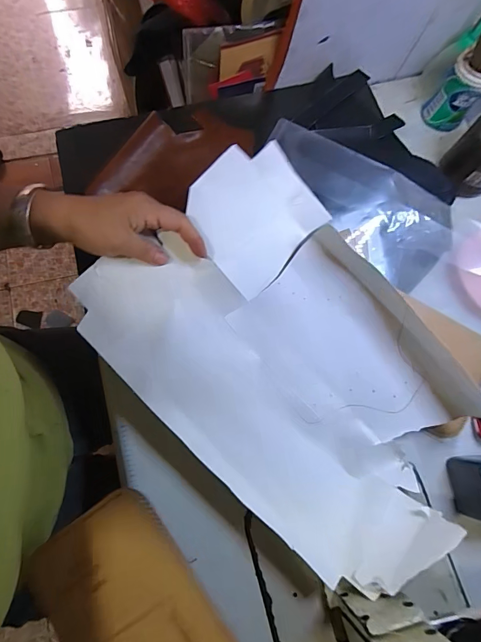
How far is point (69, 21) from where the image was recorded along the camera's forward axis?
1758 millimetres

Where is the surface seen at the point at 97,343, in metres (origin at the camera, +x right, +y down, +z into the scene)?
(-0.140, 0.020, 0.348)

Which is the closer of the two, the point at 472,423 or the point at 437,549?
the point at 437,549

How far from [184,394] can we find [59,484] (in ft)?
0.481

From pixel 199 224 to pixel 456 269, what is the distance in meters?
0.285

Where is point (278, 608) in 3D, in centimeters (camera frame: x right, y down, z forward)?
(3.0, 26.0, 35.9)

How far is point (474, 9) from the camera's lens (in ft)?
1.550

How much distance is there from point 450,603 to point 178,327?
355 mm

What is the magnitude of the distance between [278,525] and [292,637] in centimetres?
10.3

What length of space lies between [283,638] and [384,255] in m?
0.384

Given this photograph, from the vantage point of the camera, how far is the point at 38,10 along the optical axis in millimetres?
1650

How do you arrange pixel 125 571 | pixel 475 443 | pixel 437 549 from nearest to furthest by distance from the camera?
pixel 125 571
pixel 437 549
pixel 475 443

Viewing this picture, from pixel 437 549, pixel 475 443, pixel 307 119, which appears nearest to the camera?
pixel 437 549

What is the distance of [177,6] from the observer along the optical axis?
50.0cm

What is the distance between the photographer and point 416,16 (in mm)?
466

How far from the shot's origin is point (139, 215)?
31.8cm

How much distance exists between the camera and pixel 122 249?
0.329m

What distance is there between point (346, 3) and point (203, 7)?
0.681 feet

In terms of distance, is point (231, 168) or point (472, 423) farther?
point (472, 423)

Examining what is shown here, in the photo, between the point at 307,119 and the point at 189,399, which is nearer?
the point at 189,399

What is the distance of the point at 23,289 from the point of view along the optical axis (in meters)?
1.167

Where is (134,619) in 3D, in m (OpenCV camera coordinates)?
(-0.075, 0.204, 0.257)

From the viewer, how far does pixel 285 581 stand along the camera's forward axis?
0.365 m
